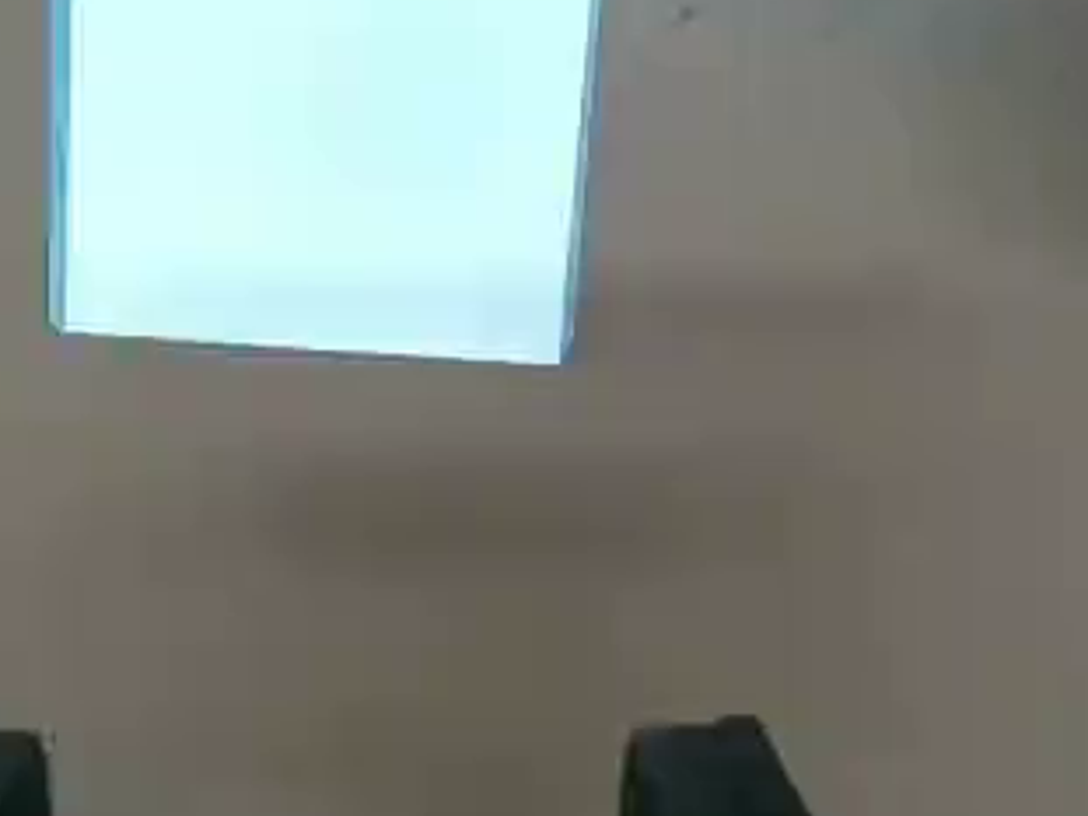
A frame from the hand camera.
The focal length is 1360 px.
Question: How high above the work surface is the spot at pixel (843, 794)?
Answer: approximately 0.0 cm

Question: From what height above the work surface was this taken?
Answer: approximately 56.0 cm

